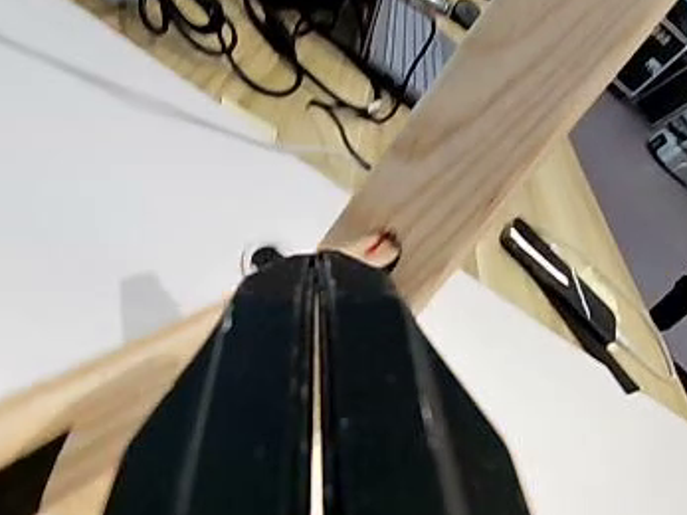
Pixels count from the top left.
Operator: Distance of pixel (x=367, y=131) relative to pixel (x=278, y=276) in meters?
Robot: About 0.504 meters, straight-line.
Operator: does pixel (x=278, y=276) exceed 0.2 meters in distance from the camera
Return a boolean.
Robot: False
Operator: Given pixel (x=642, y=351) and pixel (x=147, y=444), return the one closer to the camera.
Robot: Pixel (x=147, y=444) is closest.
